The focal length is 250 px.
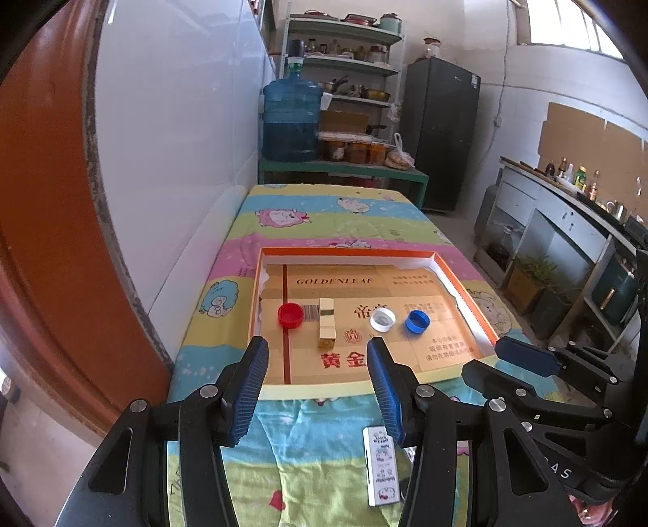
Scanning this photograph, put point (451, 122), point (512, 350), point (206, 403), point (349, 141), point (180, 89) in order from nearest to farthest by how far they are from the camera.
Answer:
point (206, 403)
point (512, 350)
point (180, 89)
point (349, 141)
point (451, 122)

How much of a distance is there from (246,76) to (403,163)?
0.831m

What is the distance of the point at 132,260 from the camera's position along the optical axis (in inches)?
6.46

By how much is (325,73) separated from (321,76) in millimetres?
46

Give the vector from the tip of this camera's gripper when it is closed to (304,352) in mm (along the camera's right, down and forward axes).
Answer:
(-16, 47, 135)

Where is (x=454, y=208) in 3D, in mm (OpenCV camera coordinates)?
(1356, -695, 2182)

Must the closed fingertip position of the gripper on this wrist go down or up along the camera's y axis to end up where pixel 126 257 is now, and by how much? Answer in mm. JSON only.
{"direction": "up", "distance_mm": 51}

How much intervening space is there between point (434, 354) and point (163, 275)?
32.1 centimetres

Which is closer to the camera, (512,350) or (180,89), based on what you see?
(512,350)

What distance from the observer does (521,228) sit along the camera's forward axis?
3.739ft

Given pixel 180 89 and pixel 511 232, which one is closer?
pixel 180 89

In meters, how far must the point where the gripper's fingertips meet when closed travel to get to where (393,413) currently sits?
0.062

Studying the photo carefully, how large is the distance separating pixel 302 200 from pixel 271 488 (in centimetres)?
62.4

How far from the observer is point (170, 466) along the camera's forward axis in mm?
143

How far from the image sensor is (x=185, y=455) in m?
0.046

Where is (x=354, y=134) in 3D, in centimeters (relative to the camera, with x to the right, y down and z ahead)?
(17.1, -68.4, 104.5)

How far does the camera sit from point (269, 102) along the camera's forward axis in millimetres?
856

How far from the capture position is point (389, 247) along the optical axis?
1.567ft

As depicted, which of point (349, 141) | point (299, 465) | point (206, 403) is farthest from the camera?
point (349, 141)

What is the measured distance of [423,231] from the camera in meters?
0.562

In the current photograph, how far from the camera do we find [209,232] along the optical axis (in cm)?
37.5

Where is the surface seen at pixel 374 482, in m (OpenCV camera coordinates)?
(0.045, 0.168, 0.151)

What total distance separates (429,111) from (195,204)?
82.87 inches

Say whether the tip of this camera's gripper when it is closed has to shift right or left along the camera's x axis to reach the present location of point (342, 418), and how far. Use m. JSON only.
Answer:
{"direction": "right", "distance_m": 0.022}

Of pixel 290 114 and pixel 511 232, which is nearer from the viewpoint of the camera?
pixel 290 114

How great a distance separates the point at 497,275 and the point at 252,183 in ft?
4.899

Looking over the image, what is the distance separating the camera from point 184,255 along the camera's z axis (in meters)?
0.276
